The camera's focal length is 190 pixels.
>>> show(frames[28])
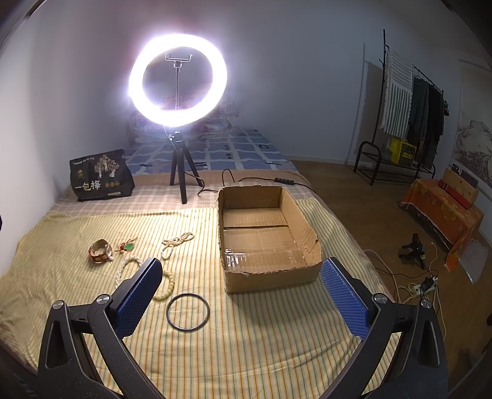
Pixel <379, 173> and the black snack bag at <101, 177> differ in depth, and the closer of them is the black snack bag at <101, 177>.
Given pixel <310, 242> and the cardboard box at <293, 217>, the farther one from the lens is the cardboard box at <293, 217>.
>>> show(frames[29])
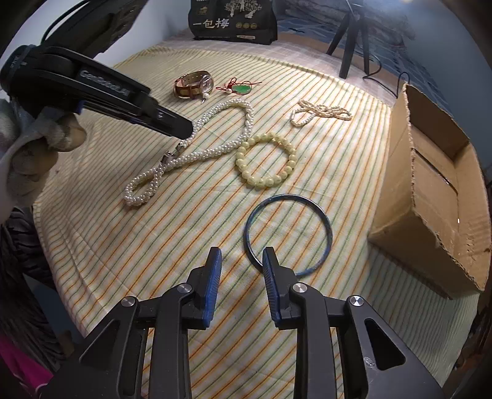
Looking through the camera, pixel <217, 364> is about 105mm away.
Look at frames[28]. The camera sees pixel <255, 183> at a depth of 633mm.
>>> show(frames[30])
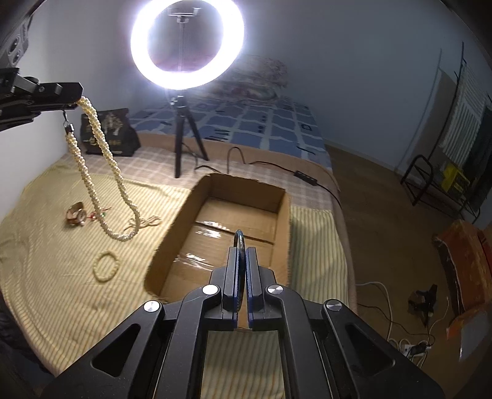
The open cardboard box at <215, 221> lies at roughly 356mm from the camera.
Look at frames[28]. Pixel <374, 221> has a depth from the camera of 1047mm.
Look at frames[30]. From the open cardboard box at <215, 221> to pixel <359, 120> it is 1647mm.
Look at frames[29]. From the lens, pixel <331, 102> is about 213mm away.
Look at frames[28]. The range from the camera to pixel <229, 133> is 1236mm.
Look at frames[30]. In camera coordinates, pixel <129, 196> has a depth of 375mm.
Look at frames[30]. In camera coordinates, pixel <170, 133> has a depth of 644mm.
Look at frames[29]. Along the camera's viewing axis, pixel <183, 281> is 133mm out.
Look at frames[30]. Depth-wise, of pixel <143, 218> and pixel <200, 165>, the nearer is pixel <143, 218>.
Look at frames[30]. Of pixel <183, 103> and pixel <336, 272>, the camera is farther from pixel <183, 103>.
